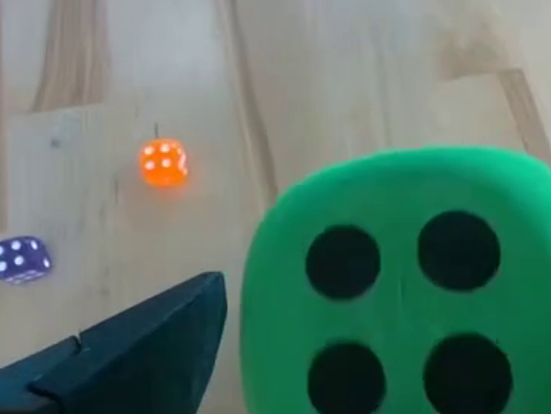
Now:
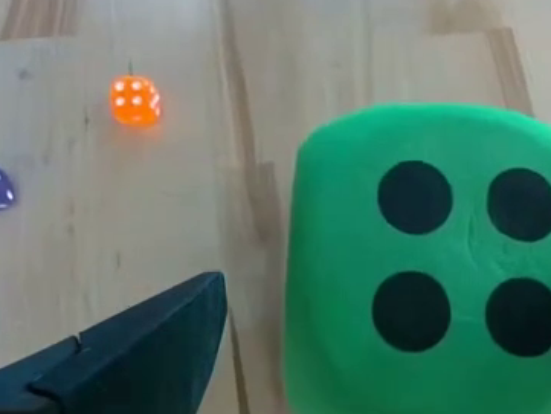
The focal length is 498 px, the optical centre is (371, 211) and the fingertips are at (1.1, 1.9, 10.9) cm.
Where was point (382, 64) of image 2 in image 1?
[399, 112]
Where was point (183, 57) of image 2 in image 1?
[207, 116]
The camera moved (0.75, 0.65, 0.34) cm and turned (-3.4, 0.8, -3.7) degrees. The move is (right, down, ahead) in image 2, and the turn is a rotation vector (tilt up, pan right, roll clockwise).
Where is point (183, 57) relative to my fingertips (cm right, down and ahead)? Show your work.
In image 1: (207, 116)
Lens distortion: small
Without the rotation = (207, 116) rotated by (3.4, -0.8, 3.7) degrees = (204, 74)
Parallax in x = 204 - 183 = 21 px
Pixels from centre = 204 - 371 = -167 px
Depth = (focal length * move right - pixels from centre * move ahead) / parallax = (498 * 0.75 - (-167) * 0.34) / 21 = (373.5 - (-56.78)) / 21 = 430.28 / 21 = 20.5 cm
Right of the camera = (x - centre x) * depth / focal length = (183 - 371) * 20.5 / 498 = -7.7 cm
Down from the camera = (y - centre y) * depth / focal length = (57 - 211) * 20.5 / 498 = -6.3 cm
Offset = (right, down, depth) - fingertips = (-7.7, -6.3, 20.5) - (1.1, 1.9, 10.9) = (-8.8, -8.2, 9.6) cm
Between the fingers? no
